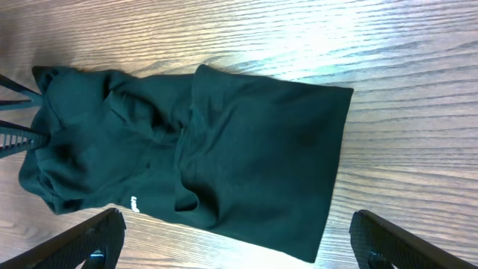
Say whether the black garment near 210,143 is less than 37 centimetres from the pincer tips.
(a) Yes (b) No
a
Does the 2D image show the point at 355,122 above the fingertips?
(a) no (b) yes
b
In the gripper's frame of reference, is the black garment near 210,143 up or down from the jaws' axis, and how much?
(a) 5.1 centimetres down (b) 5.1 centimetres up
a
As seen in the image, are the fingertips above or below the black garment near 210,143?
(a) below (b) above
a
